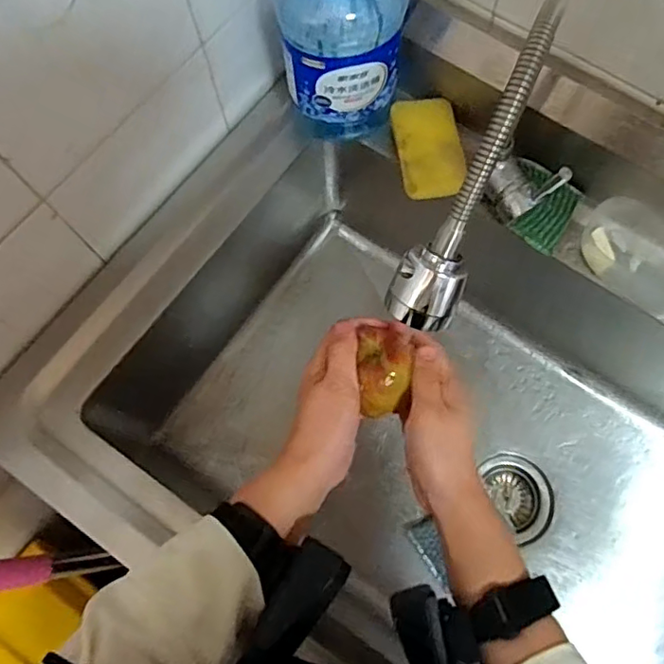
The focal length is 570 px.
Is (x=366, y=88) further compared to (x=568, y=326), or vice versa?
(x=568, y=326)

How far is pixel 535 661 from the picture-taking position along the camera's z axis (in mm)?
343

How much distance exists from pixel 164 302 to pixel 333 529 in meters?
0.378

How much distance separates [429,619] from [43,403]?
39.9cm

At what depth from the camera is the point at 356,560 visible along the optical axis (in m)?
0.742

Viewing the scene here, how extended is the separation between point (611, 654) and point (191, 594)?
0.584 m

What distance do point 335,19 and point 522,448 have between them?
0.571 m

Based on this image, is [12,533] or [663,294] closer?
[663,294]

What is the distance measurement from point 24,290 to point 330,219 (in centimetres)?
42.5

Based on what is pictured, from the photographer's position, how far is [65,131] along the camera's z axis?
45.5 cm

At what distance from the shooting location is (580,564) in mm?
726

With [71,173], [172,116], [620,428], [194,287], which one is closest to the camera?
[71,173]

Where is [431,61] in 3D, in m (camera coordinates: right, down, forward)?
(0.112, -0.306, 0.618)

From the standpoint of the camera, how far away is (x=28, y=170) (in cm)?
45.0

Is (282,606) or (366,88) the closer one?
(282,606)

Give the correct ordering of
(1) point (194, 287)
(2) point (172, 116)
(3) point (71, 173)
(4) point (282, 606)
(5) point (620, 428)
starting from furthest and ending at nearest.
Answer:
(5) point (620, 428)
(1) point (194, 287)
(2) point (172, 116)
(3) point (71, 173)
(4) point (282, 606)

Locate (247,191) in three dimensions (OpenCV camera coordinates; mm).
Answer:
(-91, -154, 620)

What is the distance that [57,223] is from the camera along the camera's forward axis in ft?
1.664

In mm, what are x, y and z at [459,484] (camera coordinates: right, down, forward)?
(89, 104, 395)

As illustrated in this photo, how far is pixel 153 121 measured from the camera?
528 mm

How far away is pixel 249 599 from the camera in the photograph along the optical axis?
1.212ft

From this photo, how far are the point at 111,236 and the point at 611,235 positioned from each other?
52.4 centimetres

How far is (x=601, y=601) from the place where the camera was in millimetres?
713
